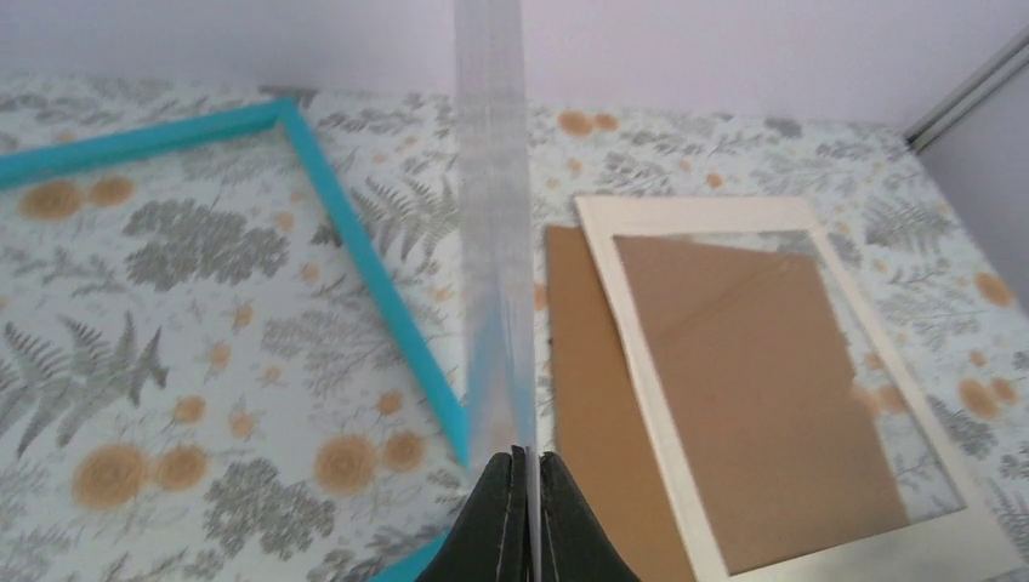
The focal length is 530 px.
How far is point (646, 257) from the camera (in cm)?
51.9
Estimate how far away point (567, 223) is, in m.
0.53
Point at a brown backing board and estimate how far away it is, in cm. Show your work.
Position in the image: (744, 338)
Opposite edges: (712, 246), (818, 549)
Size in pixels = √((818 - 712)² + (549 - 246)²) = 321 px
Physical size ≈ 28.5 cm
Distance from the camera = focal length × physical size / size in pixels = 530 × 28.5 / 321 = 47.1 cm
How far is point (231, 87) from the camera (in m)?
0.52
